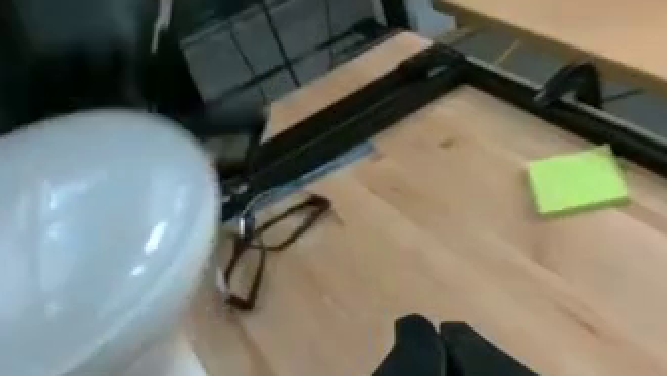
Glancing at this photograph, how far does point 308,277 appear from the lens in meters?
0.58

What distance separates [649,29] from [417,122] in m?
0.31

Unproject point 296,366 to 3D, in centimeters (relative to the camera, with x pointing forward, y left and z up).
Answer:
(50.5, 2.8, -14.0)

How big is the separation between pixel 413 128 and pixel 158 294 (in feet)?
2.02

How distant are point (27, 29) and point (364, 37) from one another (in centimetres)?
240.8

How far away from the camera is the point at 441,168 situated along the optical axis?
64.9cm

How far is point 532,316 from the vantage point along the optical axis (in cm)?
47.0

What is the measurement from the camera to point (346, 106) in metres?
0.77

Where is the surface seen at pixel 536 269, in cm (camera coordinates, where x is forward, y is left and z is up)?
(50.5, -16.1, -6.5)

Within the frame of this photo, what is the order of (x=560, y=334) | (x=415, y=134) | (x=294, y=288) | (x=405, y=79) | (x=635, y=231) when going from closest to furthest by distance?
1. (x=560, y=334)
2. (x=635, y=231)
3. (x=294, y=288)
4. (x=415, y=134)
5. (x=405, y=79)

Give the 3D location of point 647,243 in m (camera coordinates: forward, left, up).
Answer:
(0.491, -0.246, -0.043)

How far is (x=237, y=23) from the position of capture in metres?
3.11

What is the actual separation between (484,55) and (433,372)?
0.72 metres

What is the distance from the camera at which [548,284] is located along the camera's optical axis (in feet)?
1.61

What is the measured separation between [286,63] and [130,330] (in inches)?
103.03

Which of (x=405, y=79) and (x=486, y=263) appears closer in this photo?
(x=486, y=263)

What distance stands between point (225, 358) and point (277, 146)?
0.927 ft

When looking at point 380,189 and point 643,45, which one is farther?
point 643,45

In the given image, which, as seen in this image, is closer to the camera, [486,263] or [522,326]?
[522,326]

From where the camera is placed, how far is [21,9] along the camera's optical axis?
0.879 ft

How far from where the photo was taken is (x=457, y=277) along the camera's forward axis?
0.53 metres

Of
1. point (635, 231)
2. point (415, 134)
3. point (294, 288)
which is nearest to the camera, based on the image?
point (635, 231)

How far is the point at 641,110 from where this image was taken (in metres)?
0.71
